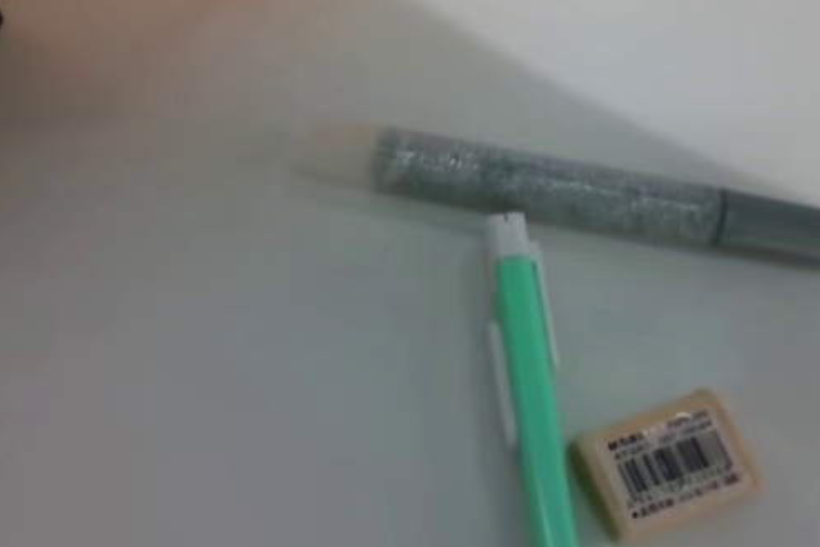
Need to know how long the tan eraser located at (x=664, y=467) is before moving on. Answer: 0.033 m.
